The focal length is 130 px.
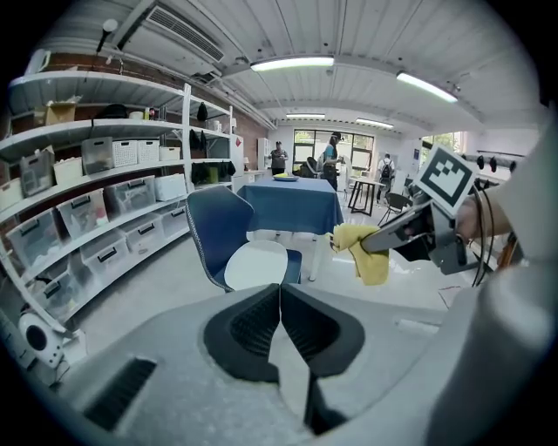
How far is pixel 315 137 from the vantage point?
4686mm

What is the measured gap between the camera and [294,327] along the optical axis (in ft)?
0.28

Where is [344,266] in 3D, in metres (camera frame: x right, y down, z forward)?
(0.682, 0.468, 1.245)

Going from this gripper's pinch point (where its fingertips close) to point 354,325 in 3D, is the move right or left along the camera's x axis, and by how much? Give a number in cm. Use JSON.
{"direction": "right", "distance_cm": 2.7}

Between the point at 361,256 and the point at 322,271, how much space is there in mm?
1111

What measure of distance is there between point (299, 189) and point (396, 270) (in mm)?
1402

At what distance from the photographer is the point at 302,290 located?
0.302 ft

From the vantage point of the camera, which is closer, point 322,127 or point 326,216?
point 326,216

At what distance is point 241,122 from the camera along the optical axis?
10.373 ft

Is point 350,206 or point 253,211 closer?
point 253,211

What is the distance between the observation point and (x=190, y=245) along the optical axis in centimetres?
143.5

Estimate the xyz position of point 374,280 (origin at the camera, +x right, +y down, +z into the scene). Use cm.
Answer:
(16.2, 10.0, 18.4)

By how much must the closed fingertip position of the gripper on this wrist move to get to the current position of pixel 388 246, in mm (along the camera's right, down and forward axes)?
(152, -17, 49)

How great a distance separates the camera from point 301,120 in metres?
4.55

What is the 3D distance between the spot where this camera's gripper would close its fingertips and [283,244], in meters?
1.51

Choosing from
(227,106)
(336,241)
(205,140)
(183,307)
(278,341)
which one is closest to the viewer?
(183,307)

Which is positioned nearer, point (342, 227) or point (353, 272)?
point (342, 227)

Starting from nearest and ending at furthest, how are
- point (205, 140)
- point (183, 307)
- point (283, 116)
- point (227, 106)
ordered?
point (183, 307)
point (205, 140)
point (227, 106)
point (283, 116)

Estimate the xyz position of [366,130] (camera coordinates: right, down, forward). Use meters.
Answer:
(3.550, -3.704, 4.123)

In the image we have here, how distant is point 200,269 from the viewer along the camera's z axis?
1104 mm

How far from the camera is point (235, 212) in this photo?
0.73 metres

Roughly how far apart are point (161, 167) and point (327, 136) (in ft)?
17.97

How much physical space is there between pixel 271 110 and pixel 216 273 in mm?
4826

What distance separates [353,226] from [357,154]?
6.03 meters

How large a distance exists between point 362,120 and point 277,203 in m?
4.60

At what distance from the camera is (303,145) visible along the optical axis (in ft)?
16.11

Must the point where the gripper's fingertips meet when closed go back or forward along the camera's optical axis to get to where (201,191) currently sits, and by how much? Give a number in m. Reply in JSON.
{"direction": "forward", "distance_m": 0.423}
